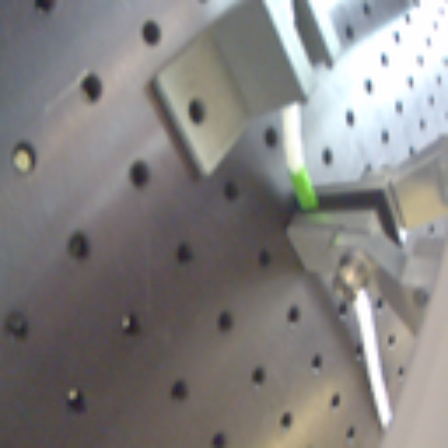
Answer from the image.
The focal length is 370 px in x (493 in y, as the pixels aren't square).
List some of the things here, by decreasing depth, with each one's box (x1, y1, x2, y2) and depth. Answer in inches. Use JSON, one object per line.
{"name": "silver metal rod", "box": [354, 290, 392, 430], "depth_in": 6.6}
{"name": "metal angle bracket", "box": [154, 0, 315, 175], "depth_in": 4.6}

